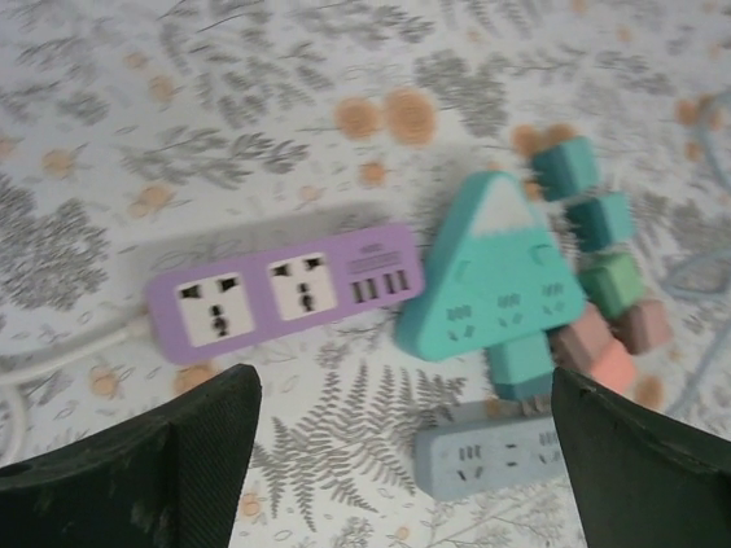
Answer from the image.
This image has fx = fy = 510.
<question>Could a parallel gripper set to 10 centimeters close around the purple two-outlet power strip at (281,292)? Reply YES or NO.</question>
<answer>YES</answer>
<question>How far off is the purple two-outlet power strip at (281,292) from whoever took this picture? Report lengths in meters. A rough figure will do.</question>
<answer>0.29 meters</answer>
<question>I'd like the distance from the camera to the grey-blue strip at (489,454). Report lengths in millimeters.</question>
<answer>349 millimeters</answer>
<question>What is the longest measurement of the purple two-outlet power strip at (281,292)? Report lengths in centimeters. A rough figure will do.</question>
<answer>16 centimeters</answer>
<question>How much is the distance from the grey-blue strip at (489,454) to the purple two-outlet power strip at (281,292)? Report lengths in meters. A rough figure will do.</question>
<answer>0.18 meters</answer>
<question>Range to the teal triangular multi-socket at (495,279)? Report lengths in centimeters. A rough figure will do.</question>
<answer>34 centimeters</answer>
